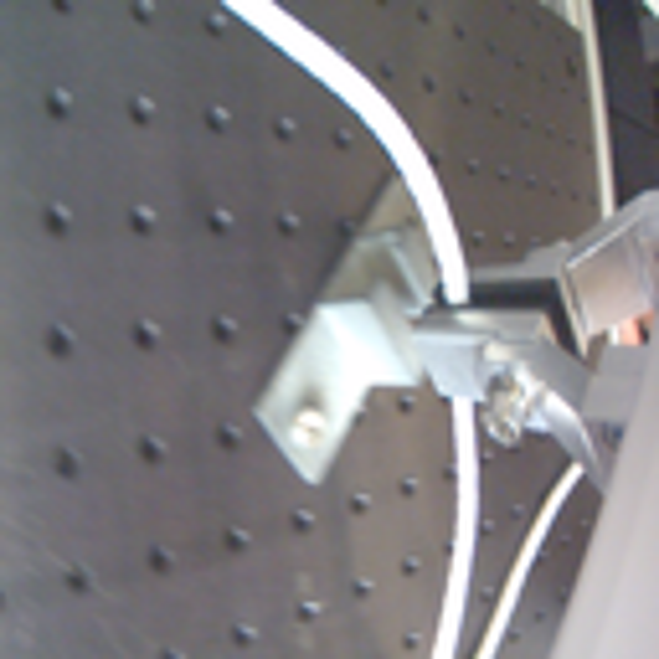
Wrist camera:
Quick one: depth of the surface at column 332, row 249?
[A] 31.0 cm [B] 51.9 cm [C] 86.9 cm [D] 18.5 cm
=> D
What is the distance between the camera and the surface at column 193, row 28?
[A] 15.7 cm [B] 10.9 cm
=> A
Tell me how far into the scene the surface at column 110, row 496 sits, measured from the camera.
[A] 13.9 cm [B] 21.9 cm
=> A
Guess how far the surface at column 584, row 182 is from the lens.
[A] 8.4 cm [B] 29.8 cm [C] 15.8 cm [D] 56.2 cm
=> B
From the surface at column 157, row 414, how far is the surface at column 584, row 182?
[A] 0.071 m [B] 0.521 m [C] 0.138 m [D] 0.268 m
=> D
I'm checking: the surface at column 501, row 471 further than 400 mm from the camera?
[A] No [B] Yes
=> A
